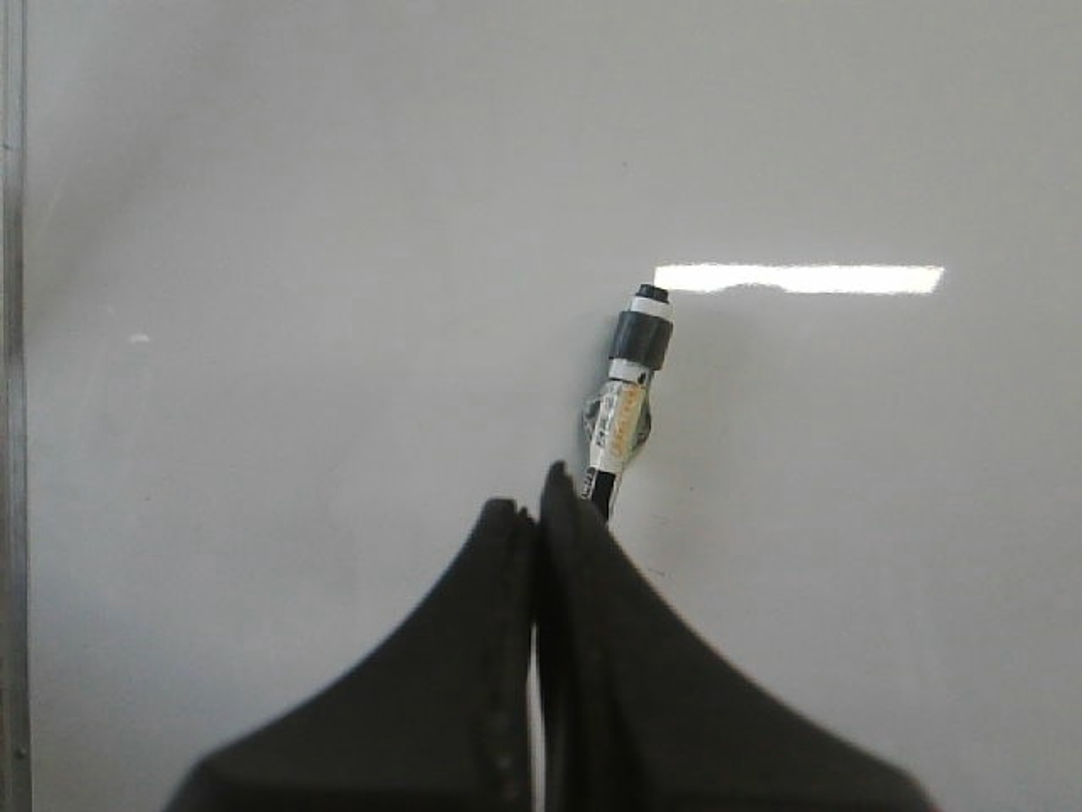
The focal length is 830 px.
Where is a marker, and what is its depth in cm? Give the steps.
Position in the image: (644, 329)
Opposite edges: (598, 394), (647, 406)
Span in pixels = √((647 - 598)² + (406 - 394)²) = 50 px
True span ≈ 2.2 cm
Distance from the camera = focal length · true span / span in pixels = 830 · 2.2 / 50 = 36.5 cm
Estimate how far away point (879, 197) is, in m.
0.362
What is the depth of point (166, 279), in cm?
38.9
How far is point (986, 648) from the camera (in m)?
0.364
